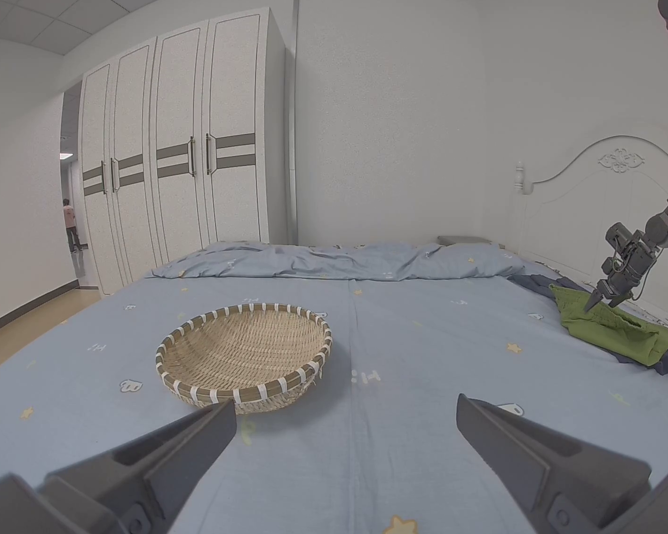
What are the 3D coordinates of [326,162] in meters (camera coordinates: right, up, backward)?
(-0.059, 0.794, -1.782)

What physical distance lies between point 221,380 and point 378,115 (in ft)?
6.388

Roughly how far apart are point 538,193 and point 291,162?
165.0 centimetres

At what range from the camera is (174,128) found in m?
1.240

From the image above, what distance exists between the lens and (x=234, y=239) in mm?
1430

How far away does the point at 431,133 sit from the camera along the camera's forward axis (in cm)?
169.0

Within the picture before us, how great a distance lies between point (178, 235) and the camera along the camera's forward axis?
1421 millimetres

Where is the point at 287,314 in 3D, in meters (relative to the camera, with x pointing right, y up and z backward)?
(-0.097, -0.096, -0.493)

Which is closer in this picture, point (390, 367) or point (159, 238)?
point (390, 367)

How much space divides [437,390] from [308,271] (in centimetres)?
65.1

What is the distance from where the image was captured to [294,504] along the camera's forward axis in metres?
0.180

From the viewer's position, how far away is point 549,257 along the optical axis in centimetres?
101.6

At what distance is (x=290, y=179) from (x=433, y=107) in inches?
49.20

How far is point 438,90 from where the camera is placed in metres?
1.590

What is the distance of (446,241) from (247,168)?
141.2cm

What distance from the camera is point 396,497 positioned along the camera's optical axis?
0.605 feet

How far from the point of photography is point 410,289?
76.4 centimetres

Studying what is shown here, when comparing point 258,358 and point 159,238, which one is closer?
point 258,358

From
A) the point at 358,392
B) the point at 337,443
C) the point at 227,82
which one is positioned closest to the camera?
the point at 337,443

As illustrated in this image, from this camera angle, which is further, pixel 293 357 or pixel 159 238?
pixel 159 238

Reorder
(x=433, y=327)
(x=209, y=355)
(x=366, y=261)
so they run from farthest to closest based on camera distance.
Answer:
(x=366, y=261)
(x=433, y=327)
(x=209, y=355)

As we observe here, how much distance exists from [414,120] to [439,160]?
367mm

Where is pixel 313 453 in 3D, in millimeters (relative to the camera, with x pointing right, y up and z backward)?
(-27, -222, -243)
